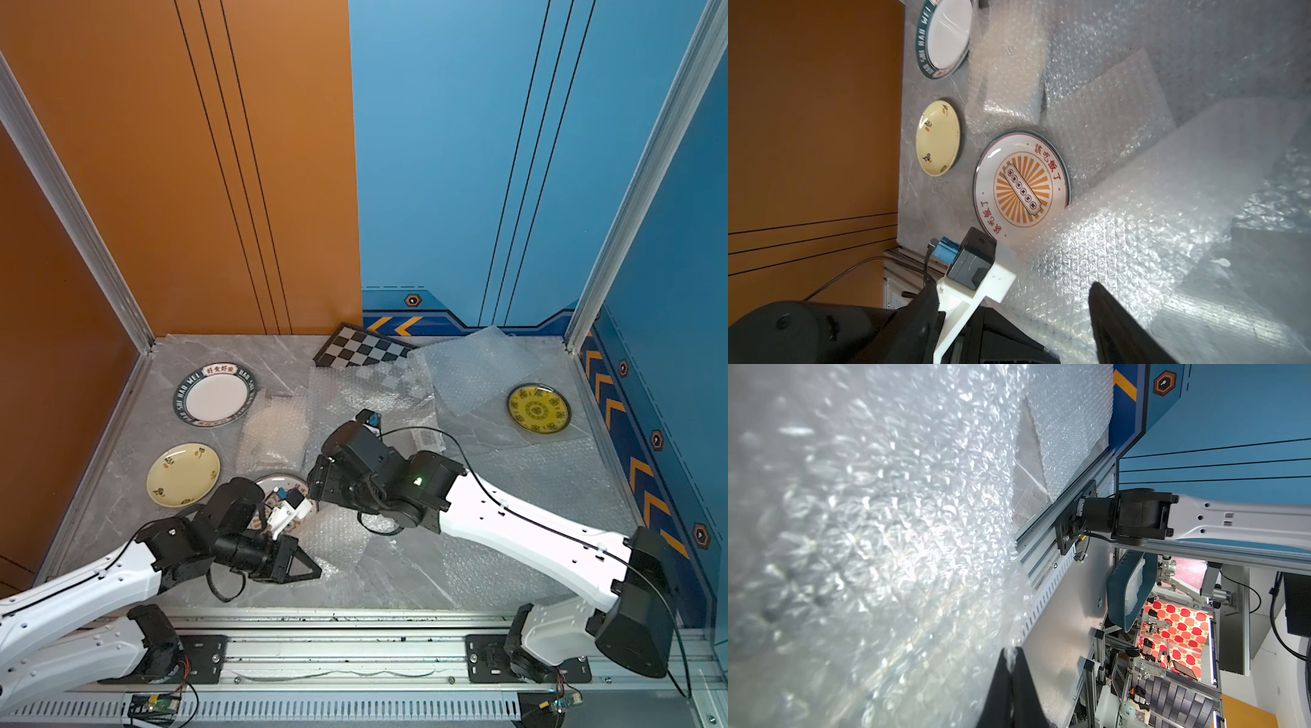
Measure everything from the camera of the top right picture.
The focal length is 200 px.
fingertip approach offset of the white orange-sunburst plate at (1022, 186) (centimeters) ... 23.6
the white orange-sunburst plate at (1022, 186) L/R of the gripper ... right
